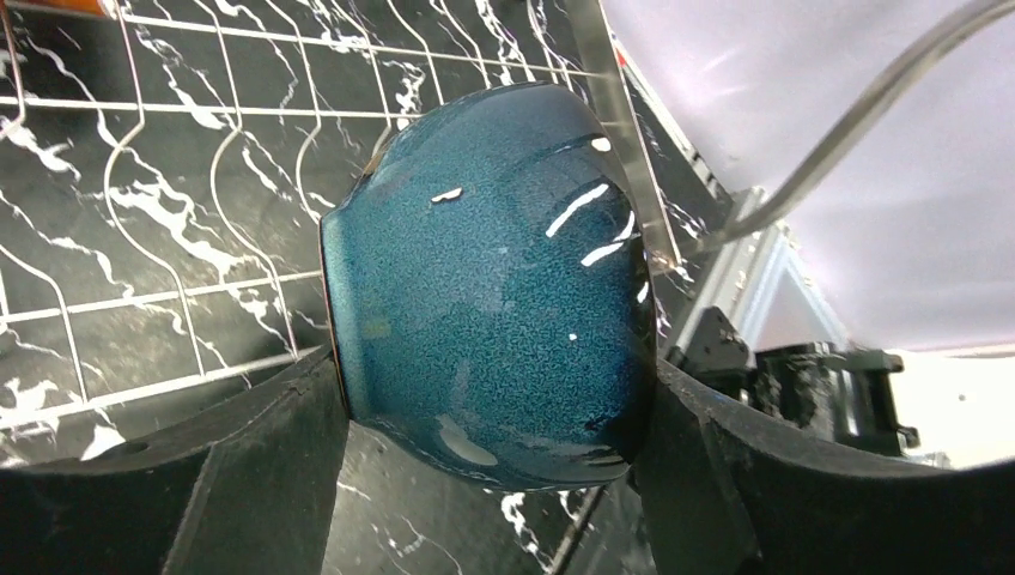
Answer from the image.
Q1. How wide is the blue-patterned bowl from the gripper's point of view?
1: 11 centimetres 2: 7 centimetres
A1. 2

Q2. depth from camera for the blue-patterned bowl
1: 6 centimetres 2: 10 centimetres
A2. 2

